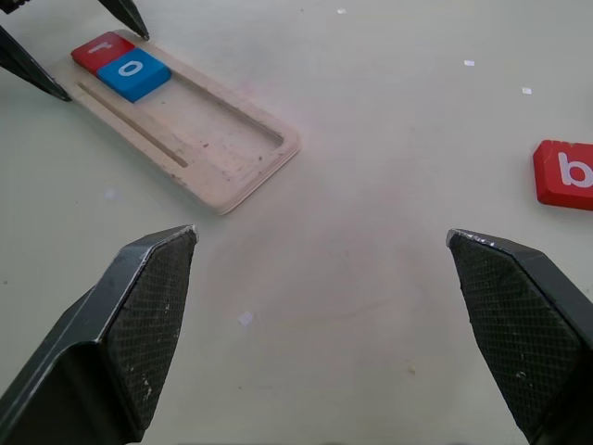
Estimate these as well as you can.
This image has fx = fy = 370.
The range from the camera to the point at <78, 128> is 22 cm.
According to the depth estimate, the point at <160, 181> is 19 cm from the camera.
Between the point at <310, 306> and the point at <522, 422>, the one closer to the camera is the point at <522, 422>.
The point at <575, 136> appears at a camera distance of 17 cm.
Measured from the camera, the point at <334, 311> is 14 cm away.
